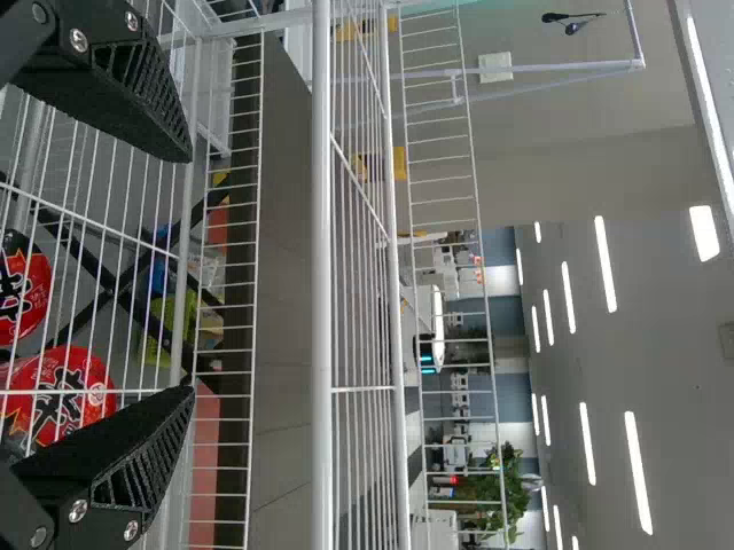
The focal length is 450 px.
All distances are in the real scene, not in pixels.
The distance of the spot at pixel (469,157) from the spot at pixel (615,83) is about 55 centimetres.
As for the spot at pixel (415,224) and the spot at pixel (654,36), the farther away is the spot at pixel (415,224).
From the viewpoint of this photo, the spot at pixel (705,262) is 303 centimetres away.
